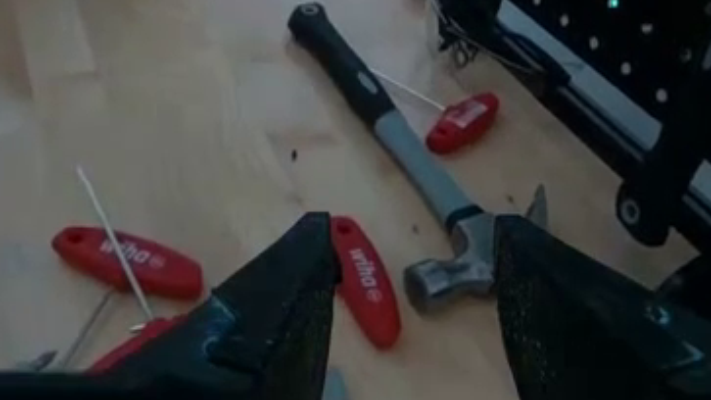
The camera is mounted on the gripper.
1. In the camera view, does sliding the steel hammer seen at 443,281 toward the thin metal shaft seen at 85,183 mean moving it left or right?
left
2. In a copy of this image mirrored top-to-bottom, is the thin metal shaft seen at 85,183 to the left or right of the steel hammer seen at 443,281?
left
